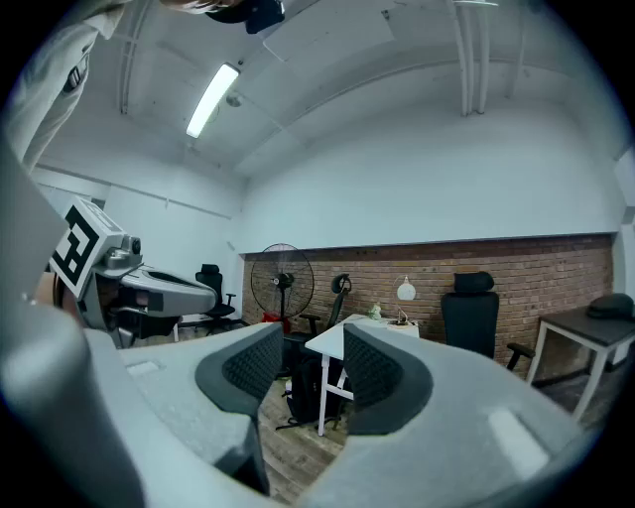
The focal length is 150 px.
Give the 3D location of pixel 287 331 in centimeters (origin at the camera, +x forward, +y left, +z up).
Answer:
(192.0, 40.7, -109.4)

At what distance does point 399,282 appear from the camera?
1.296 metres

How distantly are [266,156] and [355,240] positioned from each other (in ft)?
7.389

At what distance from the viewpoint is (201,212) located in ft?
7.673

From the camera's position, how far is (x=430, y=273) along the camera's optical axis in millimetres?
1148

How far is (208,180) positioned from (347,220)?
9.031 feet

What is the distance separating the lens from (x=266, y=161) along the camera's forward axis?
98.36 inches

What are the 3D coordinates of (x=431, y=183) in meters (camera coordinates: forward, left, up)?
(1.089, -1.020, 0.621)

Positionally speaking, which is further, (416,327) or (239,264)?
(239,264)

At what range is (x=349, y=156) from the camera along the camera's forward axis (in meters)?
1.604

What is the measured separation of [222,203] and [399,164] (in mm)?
3021

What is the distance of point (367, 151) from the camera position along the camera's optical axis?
4.839 ft

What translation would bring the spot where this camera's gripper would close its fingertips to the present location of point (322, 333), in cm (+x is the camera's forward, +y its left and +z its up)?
(83.8, -4.8, -49.5)

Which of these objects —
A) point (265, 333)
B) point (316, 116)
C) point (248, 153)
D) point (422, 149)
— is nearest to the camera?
point (265, 333)

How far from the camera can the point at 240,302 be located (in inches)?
112.89

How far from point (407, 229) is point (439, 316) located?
816 mm

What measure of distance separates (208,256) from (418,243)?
3174 mm

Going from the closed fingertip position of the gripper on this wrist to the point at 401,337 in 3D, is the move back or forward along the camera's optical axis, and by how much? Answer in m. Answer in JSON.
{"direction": "back", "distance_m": 0.039}

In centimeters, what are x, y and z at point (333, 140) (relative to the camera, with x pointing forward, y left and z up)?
(177.6, -23.2, 153.1)

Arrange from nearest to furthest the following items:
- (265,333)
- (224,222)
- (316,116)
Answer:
(265,333) → (316,116) → (224,222)

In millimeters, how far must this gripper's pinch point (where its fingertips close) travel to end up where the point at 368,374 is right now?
55

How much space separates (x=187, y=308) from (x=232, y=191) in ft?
11.138

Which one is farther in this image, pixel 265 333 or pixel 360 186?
pixel 360 186

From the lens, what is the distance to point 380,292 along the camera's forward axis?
1.382 metres

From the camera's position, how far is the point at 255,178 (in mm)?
2838

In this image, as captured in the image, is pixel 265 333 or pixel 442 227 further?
pixel 442 227

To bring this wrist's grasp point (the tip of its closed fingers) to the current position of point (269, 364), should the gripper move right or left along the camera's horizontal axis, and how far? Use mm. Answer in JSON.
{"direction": "left", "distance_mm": 22}
